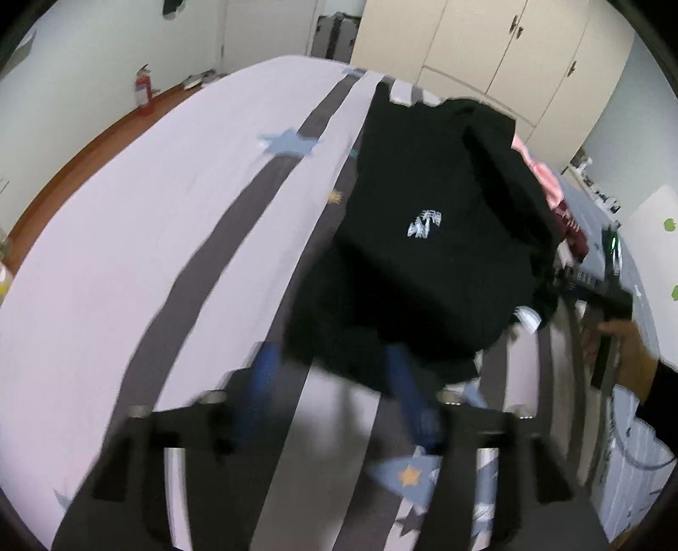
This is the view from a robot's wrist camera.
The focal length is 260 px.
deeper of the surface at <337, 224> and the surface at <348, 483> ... surface at <337, 224>
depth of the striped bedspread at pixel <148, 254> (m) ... 0.206
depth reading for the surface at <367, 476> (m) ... 0.141
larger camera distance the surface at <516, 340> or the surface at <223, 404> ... surface at <516, 340>
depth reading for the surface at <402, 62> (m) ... 1.020
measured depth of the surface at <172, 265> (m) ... 0.205
